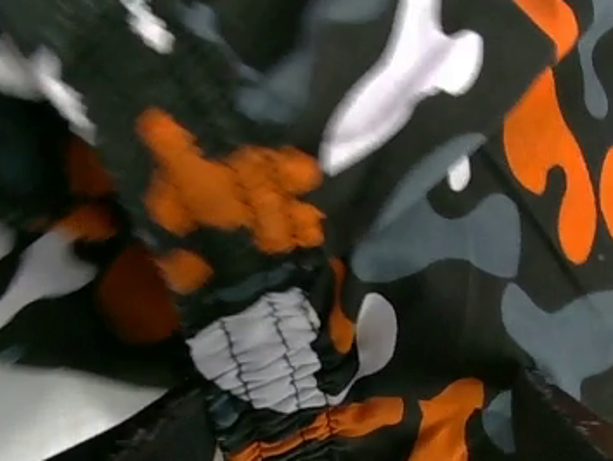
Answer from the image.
(1) What's the range from the camera to pixel x=129, y=78, in millimeters?
Solution: 99 mm
(2) What's the range from the camera to pixel x=489, y=255, in millimeters?
Solution: 140 mm
(3) What's the range from the camera to pixel x=451, y=283, in millimeters?
Solution: 134 mm
(4) What's the range from the camera to pixel x=445, y=21, in millimeters?
Solution: 126 mm
(5) What's the range from the camera to pixel x=411, y=316, in millimeters?
Solution: 130 mm
(6) What's the range from the camera to pixel x=205, y=401, in millimeters?
Solution: 134 mm
(7) What's the z-distance of pixel x=198, y=338 from the camera, in millimeters?
Solution: 115 mm
(8) I need the actual distance from pixel x=451, y=283 to pixel x=489, y=255, not the on-screen one. Answer in millimeters.
Solution: 13 mm
